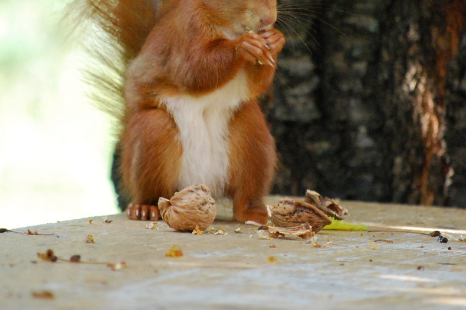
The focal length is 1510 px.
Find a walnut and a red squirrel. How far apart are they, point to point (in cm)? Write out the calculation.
Walnut: pixel (189, 209), depth ≈ 90.1 cm
Red squirrel: pixel (189, 52), depth ≈ 95.2 cm
Gap across the image ≈ 9.5 cm
Depth gap = 95.2 − 90.1 = 5.1 cm
Straight-line distance = √(gap across the image² + depth gap²) = √(9.5² + 5.1²) = 10.8 cm
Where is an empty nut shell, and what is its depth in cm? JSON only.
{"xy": [298, 215], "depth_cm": 91.5}
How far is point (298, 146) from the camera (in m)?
1.095
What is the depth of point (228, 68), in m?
0.945
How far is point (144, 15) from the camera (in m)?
1.048
